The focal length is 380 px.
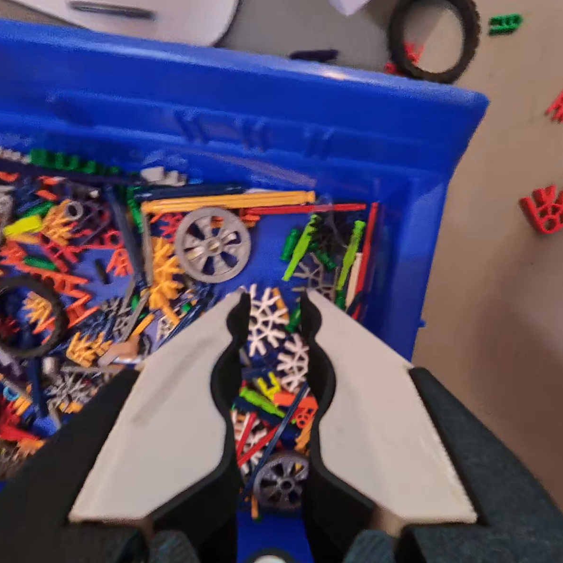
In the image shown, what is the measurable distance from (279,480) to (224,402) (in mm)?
136

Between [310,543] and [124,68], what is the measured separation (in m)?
0.225

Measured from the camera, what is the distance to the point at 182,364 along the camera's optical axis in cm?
9.3

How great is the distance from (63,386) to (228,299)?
0.146 m

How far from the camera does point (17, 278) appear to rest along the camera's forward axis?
0.661ft

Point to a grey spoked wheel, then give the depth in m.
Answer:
(213, 245), 0.205 m

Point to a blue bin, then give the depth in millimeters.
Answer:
[166, 85], 124 millimeters

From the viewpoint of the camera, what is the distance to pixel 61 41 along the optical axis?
0.111 metres

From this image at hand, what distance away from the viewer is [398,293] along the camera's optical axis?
0.164m

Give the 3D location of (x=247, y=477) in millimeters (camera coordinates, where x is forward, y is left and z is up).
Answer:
(209, 20, -116)

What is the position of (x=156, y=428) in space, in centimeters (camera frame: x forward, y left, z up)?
(7.4, 2.6, -3.1)

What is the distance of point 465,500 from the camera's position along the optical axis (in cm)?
6.1

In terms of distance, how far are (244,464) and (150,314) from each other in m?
0.100

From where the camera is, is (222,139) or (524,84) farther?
(524,84)

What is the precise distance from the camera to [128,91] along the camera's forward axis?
0.130m

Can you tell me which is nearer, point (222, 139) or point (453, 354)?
point (222, 139)

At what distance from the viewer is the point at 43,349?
19.9cm

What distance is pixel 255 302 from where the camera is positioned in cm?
20.2
